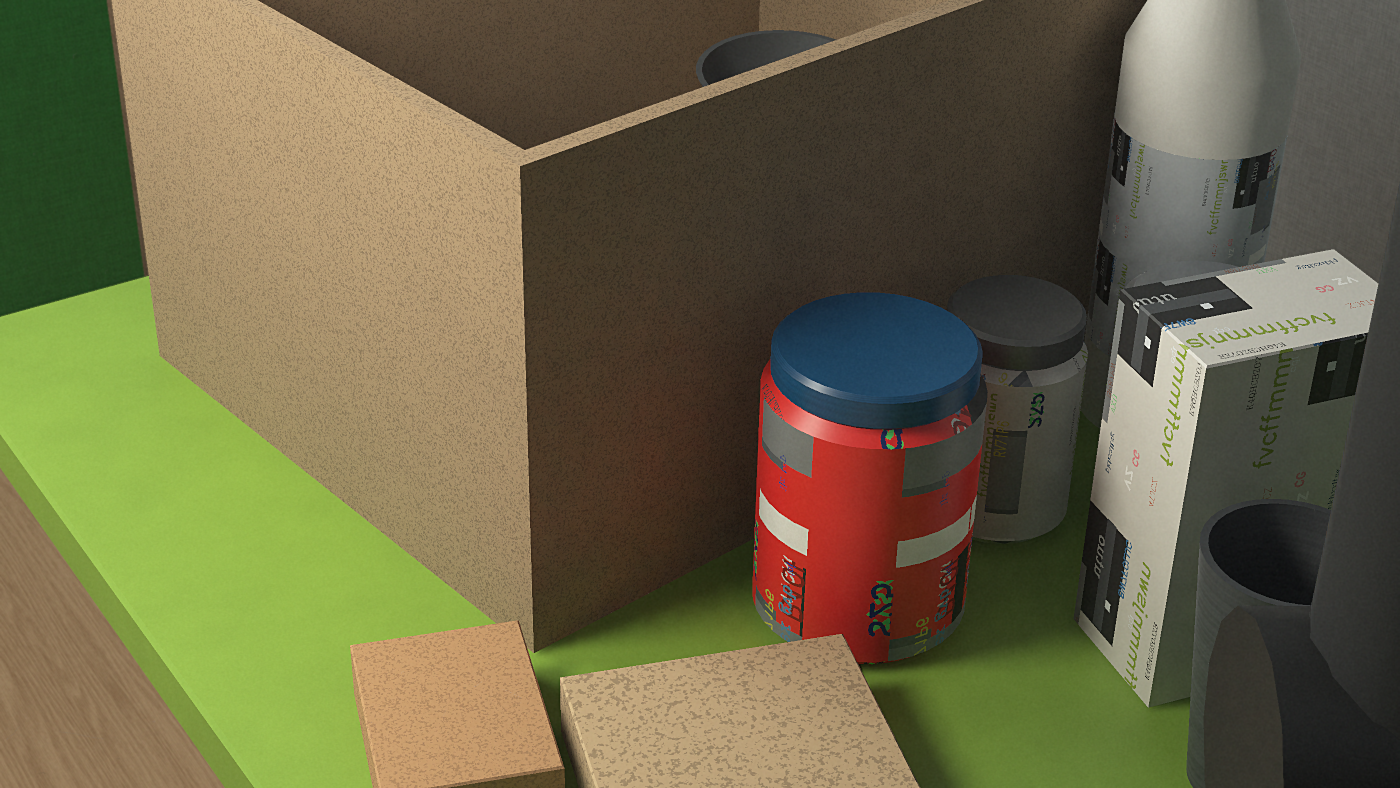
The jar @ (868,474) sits 82cm from the camera.
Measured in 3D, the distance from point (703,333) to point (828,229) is 7cm.
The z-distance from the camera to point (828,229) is 89cm.
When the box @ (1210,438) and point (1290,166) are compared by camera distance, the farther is point (1290,166).
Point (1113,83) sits 99cm from the camera.
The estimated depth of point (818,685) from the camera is 82cm.
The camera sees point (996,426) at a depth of 91cm.
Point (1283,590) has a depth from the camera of 81cm.
